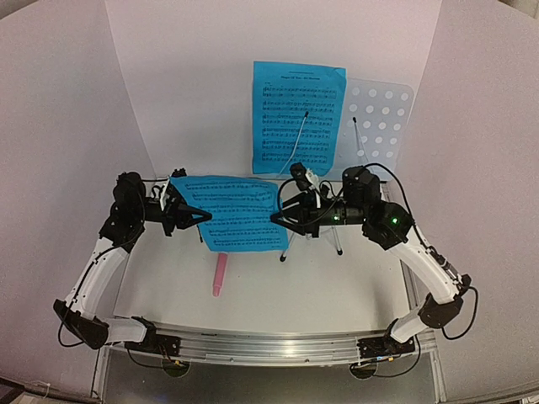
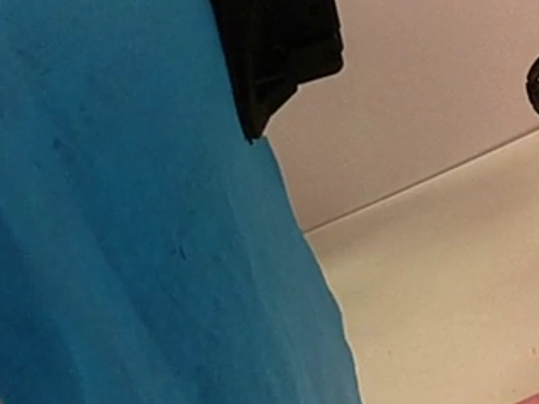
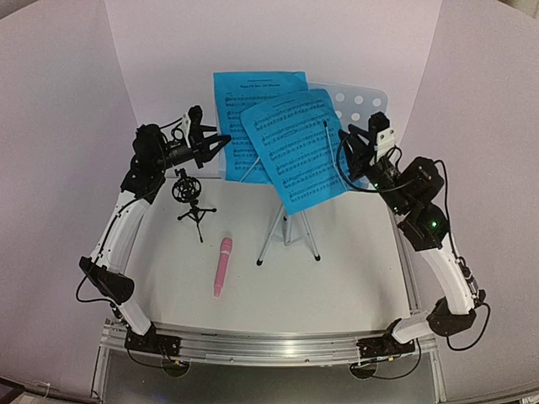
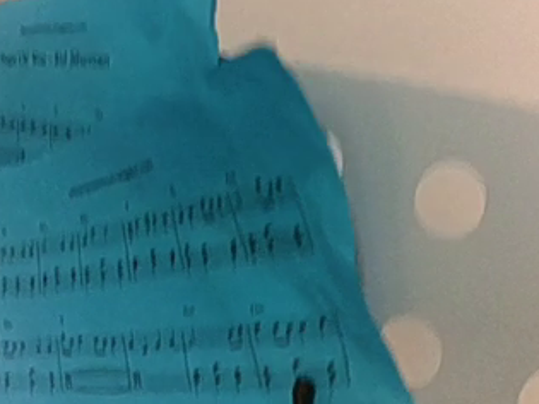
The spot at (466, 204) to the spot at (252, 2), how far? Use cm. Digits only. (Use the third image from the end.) 60.0
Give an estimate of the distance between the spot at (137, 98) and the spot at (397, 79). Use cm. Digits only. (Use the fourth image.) 41.2
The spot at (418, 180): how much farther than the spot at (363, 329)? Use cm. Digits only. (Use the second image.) 13.4
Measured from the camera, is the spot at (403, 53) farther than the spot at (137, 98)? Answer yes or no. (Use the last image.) Yes.
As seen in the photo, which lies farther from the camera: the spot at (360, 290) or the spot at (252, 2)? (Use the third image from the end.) spot at (360, 290)
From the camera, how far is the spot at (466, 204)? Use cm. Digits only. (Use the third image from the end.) 75.9
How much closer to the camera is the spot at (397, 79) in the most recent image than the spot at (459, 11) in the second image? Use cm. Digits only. 10.2
